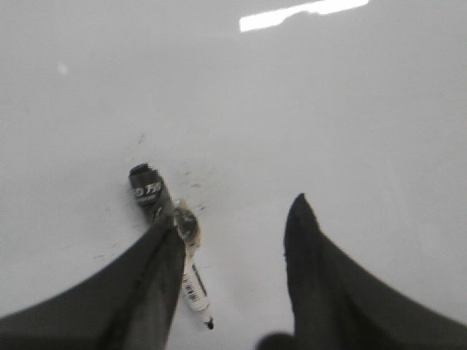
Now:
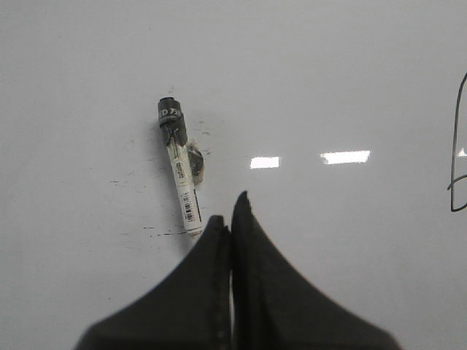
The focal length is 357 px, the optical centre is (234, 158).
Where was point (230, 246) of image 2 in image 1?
on the gripper
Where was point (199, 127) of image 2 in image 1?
[186, 180]
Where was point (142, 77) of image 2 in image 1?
[100, 127]
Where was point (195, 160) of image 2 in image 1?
[188, 227]
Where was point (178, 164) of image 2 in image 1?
hidden
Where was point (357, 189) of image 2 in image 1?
[382, 227]
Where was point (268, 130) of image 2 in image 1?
[272, 172]
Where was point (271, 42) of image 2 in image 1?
[266, 52]
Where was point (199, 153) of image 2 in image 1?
[191, 215]
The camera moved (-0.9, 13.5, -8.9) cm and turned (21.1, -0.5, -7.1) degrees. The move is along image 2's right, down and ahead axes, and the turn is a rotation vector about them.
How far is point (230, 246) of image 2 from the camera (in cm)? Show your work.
In image 1: it moves with the camera, so can't triangulate
Depth ≈ 11.8 cm
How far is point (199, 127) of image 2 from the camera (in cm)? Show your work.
In image 1: (186, 180)
Lens distortion: small
With the camera's turn undone = (186, 180) rotated by (-21.1, 0.5, 7.1) degrees = (174, 314)
Shift in y = 314 - 127 = 187 px
Pixels from centre = 314 - 158 = 156 px
Depth = (focal length × move down - pixels from centre × move ahead) / shift = (357 × 13.5 - 156 × (-8.9)) / 187 = (4819.5 - (-1388.4)) / 187 = 6207.9 / 187 = 33.2 cm
